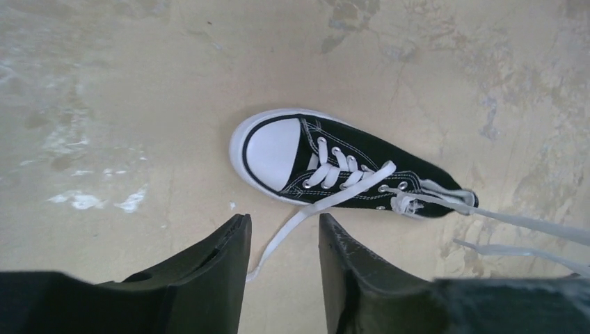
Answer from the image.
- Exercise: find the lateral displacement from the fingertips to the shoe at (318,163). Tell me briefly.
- Best guess: 0.025 m to the right.
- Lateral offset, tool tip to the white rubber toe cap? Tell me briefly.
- Estimate: 0.015 m to the left.
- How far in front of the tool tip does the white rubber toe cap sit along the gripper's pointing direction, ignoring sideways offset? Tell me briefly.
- Estimated 0.114 m.
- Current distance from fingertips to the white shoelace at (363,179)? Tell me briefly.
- 0.154 m away.
